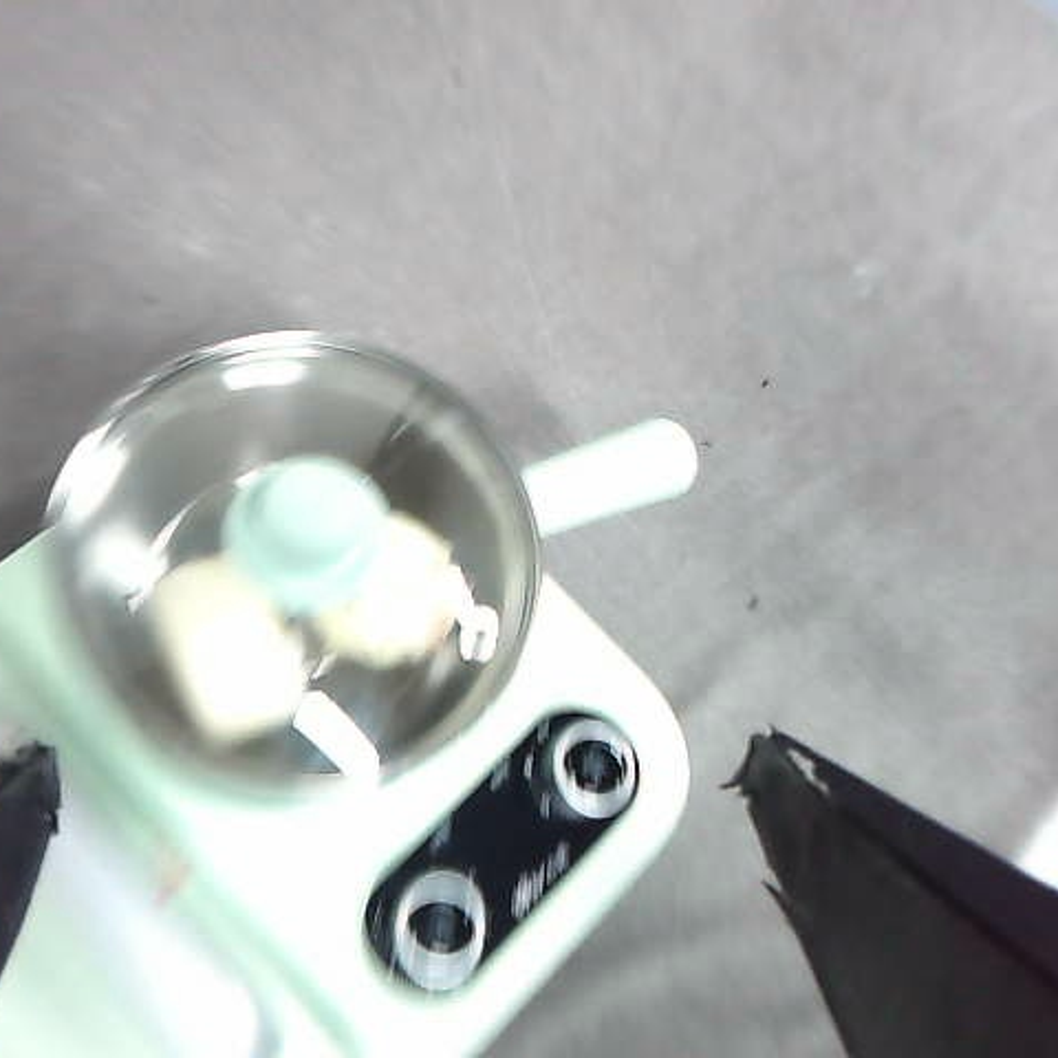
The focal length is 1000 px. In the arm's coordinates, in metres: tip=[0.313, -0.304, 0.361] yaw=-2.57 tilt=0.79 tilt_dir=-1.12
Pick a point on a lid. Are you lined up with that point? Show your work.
Lid: at (294, 534)
Where the gripper would land if lowered straight down: (327, 914)
Offset right in the image ≈ -0.016 m
Offset up in the image ≈ 0.093 m
Image right, in the arm's axes = (cos(yaw), sin(yaw)) = (cos(-2.57), sin(-2.57)) = (-0.841, -0.541)
Image up, in the arm's axes = (-sin(yaw), cos(yaw)) = (0.541, -0.841)
Move = offset right × image right + offset up × image up = -0.016 × (-0.841, -0.541) + 0.093 × (0.541, -0.841) = (0.064, -0.070) m
Goal = tip + move = (0.313, -0.304) + (0.064, -0.070) = (0.377, -0.374) m
Length of the move = √(0.064² + (-0.070)²) = 0.095 m
Lined up (within 0.02 m)? 0.095 ≥ 0.02, so no
